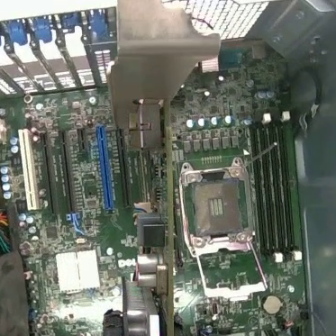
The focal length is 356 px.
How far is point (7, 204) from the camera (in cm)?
38.3
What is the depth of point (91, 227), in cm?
38.8
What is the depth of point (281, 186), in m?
0.38
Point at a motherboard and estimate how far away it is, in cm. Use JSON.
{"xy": [81, 266], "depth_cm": 38.4}
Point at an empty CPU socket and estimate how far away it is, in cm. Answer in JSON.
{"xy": [216, 214], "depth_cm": 38.4}
